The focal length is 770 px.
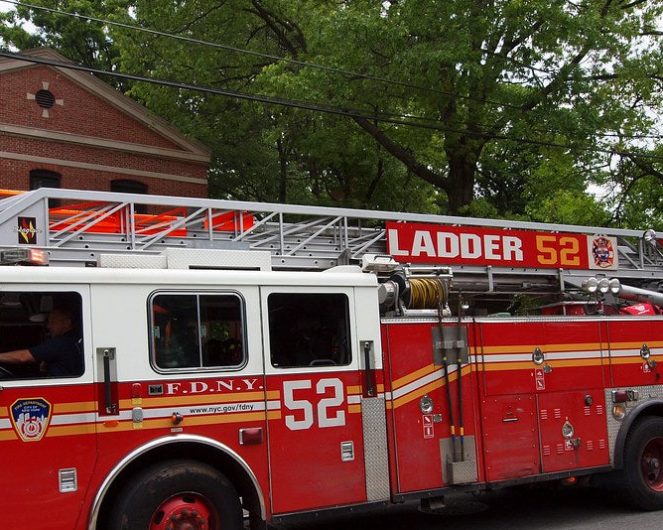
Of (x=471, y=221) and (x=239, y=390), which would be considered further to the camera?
(x=471, y=221)

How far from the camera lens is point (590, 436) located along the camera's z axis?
7.78m

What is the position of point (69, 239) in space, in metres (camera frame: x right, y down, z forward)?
(-2.15, -0.20, 6.45)

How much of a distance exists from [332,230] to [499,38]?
379 inches

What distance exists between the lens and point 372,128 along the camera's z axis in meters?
18.1

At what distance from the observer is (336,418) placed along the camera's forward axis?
6.43 meters

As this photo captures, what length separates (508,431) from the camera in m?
7.26

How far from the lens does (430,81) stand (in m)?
15.6

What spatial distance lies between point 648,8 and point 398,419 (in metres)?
14.1

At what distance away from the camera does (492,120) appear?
16800 millimetres

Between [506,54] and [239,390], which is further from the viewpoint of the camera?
[506,54]

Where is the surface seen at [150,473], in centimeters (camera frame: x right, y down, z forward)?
(-134, 154, 570)

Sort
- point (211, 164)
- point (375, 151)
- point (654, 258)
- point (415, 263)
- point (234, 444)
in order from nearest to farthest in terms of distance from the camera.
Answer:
point (234, 444), point (415, 263), point (654, 258), point (375, 151), point (211, 164)

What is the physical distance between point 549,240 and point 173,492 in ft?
17.0

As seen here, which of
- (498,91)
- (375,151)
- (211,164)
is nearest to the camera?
(498,91)

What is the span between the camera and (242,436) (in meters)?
6.02

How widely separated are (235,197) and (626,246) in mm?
18915

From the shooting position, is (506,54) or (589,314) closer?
(589,314)

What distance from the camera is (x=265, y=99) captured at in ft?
41.8

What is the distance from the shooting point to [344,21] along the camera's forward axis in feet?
50.6

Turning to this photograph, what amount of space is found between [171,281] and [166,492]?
1590 mm

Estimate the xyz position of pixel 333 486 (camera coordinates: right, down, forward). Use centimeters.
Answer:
(2, 183, 632)

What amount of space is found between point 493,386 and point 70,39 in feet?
85.9
